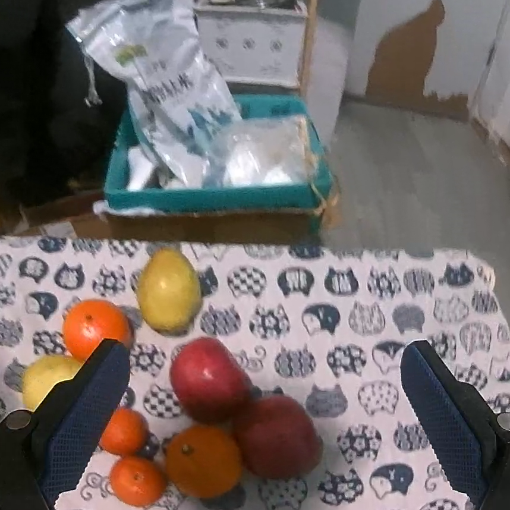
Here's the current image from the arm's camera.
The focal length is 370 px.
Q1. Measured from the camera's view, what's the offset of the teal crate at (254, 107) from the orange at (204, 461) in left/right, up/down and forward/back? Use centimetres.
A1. right 2; up 44; forward 47

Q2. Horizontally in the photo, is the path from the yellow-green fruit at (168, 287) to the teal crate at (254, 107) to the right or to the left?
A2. right

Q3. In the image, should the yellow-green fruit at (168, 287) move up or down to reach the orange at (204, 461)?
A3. down

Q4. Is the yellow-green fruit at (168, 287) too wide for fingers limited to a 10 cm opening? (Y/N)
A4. N

